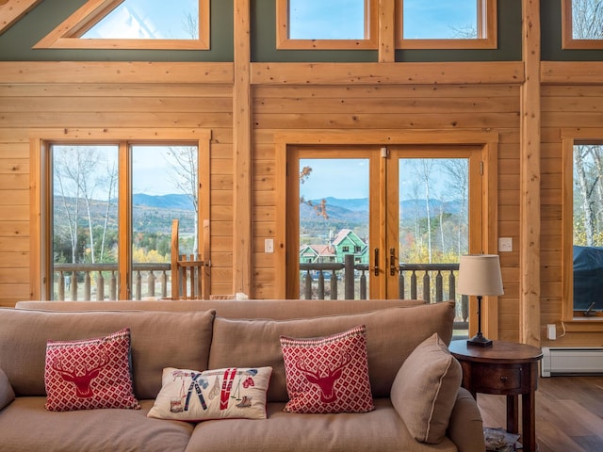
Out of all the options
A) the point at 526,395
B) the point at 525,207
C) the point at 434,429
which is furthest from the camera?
the point at 525,207

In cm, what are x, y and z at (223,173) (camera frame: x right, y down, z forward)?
(-66, -44, 484)

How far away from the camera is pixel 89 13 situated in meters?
4.82

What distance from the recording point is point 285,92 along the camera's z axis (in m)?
4.82

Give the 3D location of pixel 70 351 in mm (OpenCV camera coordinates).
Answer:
(-1025, 557, 2533)

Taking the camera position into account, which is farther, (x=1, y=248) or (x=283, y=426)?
(x=1, y=248)

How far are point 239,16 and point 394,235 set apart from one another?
2.27 m

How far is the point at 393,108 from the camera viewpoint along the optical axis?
4844 millimetres

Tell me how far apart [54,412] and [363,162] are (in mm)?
3252

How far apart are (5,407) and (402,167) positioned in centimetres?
351

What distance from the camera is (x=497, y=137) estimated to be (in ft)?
15.8

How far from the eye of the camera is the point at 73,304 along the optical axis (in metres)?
2.90

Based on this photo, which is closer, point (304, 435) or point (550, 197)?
point (304, 435)

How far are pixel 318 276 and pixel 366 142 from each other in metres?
1.22

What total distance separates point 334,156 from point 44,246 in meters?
2.58

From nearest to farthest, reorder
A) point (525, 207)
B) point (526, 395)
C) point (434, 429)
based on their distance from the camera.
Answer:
point (434, 429) → point (526, 395) → point (525, 207)

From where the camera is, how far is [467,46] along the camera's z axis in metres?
4.86

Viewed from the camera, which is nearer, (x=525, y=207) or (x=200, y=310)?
(x=200, y=310)

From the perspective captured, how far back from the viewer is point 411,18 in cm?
493

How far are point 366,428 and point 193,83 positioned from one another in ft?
11.3

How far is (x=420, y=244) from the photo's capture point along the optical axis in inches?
195

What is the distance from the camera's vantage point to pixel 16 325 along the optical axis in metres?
2.68

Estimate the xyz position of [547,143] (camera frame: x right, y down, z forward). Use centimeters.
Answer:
(209, -70, 484)
